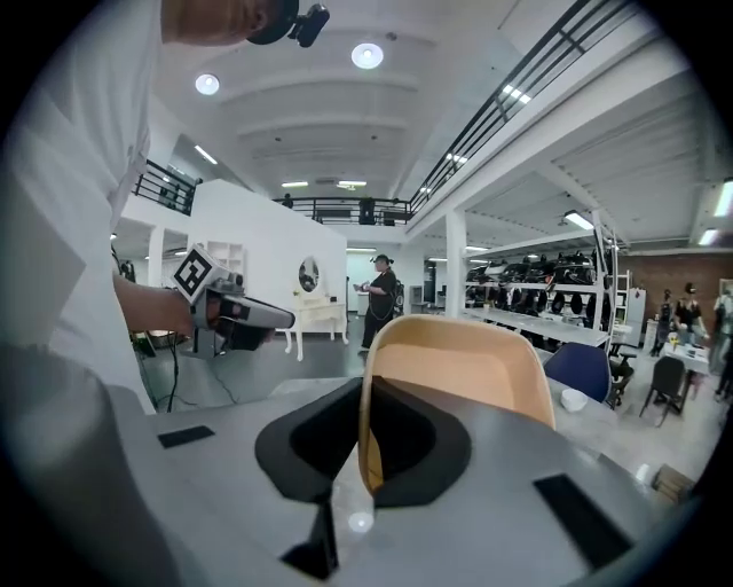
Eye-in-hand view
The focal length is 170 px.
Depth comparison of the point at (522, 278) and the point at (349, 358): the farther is the point at (349, 358).
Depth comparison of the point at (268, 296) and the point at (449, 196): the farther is the point at (268, 296).
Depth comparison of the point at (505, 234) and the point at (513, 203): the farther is the point at (505, 234).
